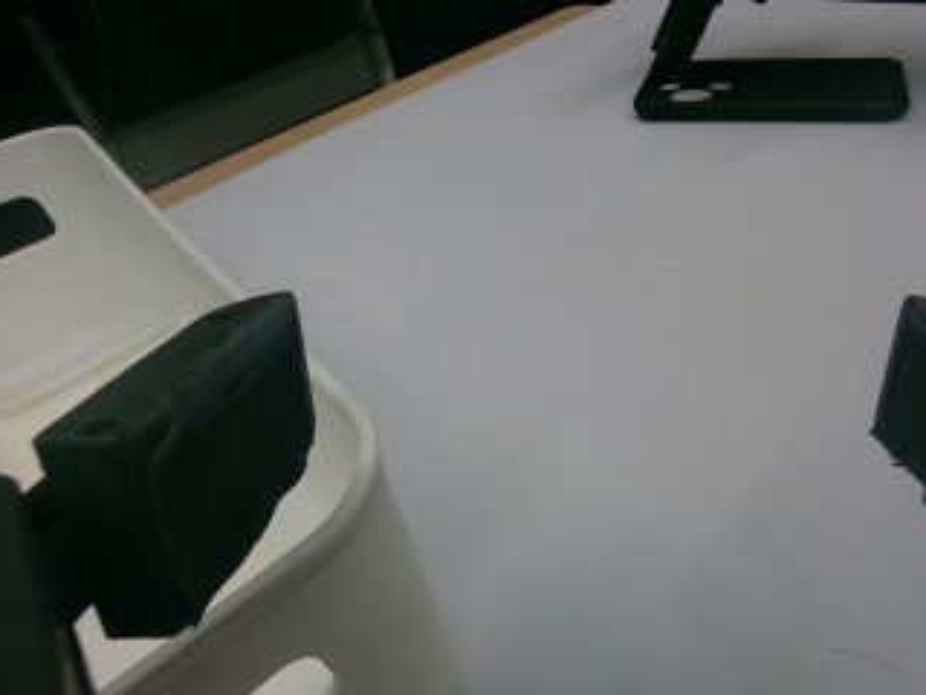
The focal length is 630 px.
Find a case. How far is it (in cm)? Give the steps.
Pixel: (779, 91)
Edges: (640, 89), (904, 89)
Span in the image = 904 − 640 = 264 px
True span ≈ 16.5 cm
Depth = focal length × true span / span in the image = 630 × 16.5 / 264 = 39.4 cm
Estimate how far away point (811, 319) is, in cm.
25.5
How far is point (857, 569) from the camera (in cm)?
17.6
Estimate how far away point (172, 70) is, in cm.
175.3
